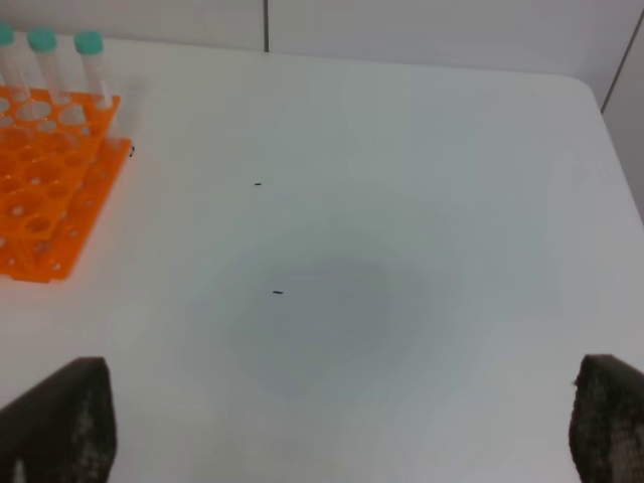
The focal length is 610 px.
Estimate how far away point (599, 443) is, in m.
0.104
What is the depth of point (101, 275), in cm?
46.9
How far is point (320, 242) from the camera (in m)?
0.500
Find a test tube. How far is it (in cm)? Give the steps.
Pixel: (41, 39)
Endpoints: (38, 28), (63, 104)
Size in the image = sqrt((63 - 38)**2 + (104 - 28)**2) = 80 px
Actual size ~ 6.4 cm
Distance = focal length * actual size / size in the image = 610 * 6.4 / 80 = 48.8 cm
